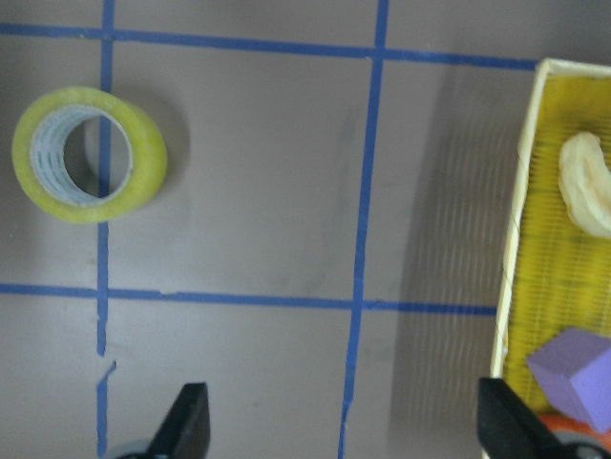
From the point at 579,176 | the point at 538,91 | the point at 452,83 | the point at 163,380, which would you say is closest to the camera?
the point at 538,91

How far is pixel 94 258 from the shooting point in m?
0.420

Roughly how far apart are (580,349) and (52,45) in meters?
0.544

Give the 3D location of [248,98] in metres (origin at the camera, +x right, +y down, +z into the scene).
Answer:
(-0.053, -0.120, 0.403)

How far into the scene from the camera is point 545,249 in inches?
16.68

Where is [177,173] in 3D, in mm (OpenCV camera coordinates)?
(-120, -53, 411)

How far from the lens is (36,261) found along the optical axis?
0.419 m

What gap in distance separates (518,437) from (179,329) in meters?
0.365

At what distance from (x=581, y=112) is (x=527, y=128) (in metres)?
0.094

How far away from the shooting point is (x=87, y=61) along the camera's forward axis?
1.295ft

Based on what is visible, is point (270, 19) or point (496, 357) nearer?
point (496, 357)

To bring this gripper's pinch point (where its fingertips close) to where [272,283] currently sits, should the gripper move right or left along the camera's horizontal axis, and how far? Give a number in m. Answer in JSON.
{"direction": "left", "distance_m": 0.045}

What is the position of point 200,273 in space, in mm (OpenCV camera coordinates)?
(-101, 40, 424)

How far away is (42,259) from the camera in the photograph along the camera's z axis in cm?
41.9

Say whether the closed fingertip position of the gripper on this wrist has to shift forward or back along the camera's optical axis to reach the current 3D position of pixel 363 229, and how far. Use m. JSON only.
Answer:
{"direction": "forward", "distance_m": 0.262}

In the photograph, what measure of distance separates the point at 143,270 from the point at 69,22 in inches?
9.06

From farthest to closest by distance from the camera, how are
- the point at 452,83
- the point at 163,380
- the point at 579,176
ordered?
the point at 163,380 → the point at 452,83 → the point at 579,176

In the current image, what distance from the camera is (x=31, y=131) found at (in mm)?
356

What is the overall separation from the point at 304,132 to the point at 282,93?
4.0 centimetres

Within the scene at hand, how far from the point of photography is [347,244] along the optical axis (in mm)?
424

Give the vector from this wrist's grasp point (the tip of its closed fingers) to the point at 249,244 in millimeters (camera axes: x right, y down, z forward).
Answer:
(-66, -45, 261)

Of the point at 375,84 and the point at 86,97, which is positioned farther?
the point at 375,84

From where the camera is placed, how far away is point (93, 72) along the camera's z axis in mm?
396

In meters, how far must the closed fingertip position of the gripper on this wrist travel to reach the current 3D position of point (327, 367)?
0.292

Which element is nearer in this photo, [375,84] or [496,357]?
[496,357]

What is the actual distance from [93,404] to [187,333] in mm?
122

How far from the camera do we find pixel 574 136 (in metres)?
0.407
